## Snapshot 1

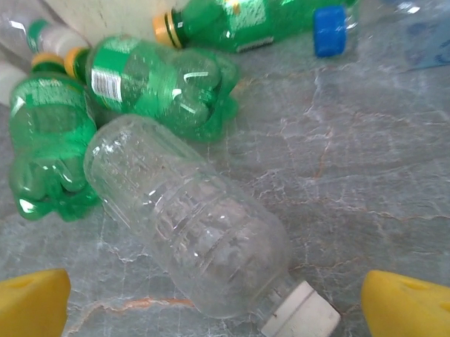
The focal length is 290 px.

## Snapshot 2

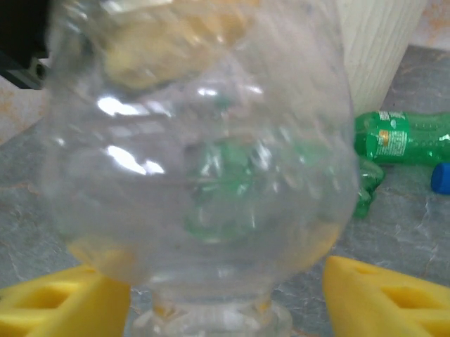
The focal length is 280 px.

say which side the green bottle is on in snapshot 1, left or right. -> left
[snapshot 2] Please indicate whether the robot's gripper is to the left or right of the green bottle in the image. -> left
